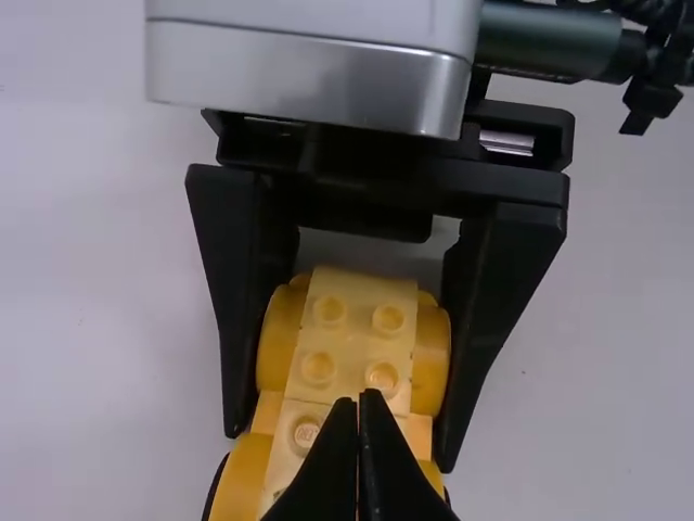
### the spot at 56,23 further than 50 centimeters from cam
nope

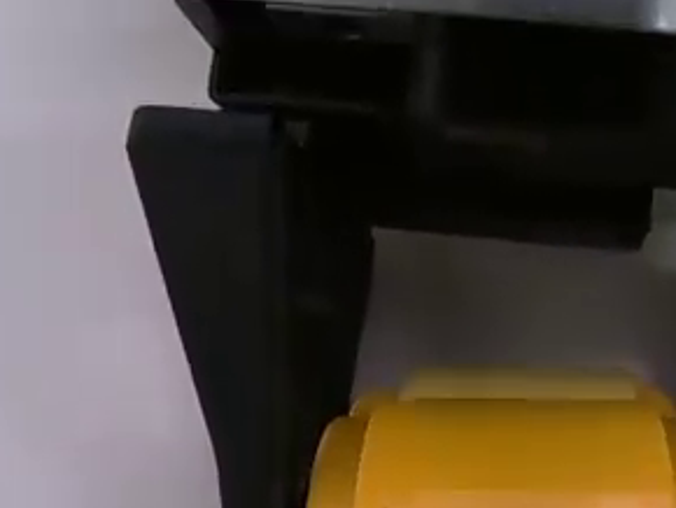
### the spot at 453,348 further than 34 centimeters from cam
nope

